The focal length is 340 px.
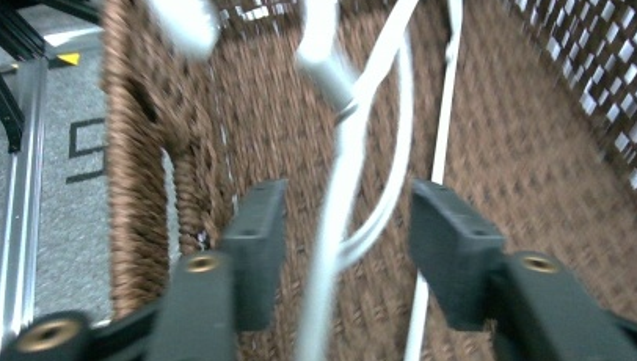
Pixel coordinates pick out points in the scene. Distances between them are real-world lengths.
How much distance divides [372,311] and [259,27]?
0.717 feet

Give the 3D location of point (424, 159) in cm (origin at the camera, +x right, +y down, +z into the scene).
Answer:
(7.0, -1.4, 22.4)

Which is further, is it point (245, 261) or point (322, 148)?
point (322, 148)

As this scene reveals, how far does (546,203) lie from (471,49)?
0.414ft

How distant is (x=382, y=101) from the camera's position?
244 mm

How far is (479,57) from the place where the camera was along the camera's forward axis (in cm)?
25.2

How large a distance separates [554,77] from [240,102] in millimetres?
226

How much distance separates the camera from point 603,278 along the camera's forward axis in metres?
0.18

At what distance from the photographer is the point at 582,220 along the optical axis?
198mm

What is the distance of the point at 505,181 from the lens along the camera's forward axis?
0.691 feet

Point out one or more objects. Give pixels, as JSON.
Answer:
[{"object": "grey hanger", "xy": [341, 198]}]

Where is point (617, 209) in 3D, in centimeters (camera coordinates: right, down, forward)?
(17.8, 1.7, 19.9)

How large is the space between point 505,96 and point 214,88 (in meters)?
0.21

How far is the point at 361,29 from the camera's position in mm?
270

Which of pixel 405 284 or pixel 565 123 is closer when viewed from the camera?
pixel 405 284

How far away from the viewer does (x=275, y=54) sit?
264 millimetres

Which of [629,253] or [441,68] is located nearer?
[629,253]

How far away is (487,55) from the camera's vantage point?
0.25m
